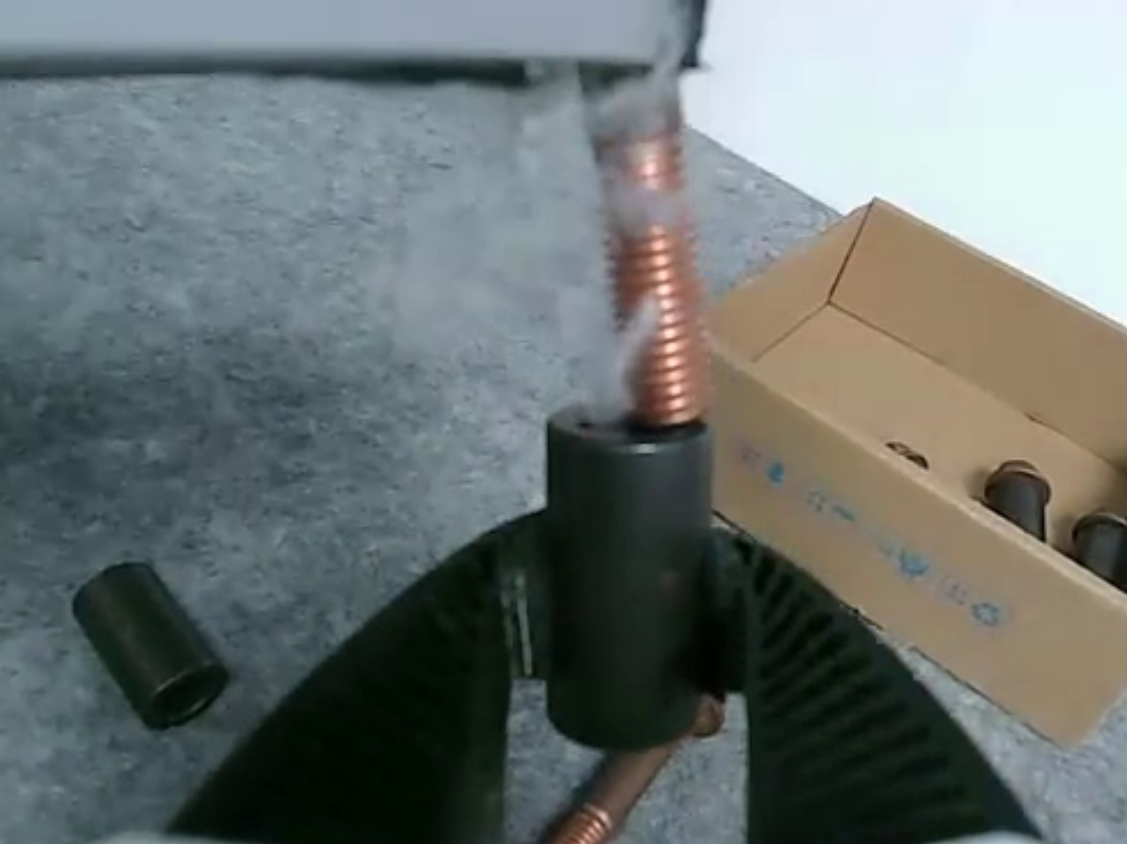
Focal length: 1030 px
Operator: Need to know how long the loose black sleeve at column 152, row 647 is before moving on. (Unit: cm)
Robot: 3.7 centimeters
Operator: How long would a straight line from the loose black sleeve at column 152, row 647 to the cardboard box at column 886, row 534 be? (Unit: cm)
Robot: 17.6 centimeters
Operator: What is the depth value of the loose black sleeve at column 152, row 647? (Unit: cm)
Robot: 21.3 centimeters
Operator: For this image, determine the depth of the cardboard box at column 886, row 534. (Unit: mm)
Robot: 278 millimeters
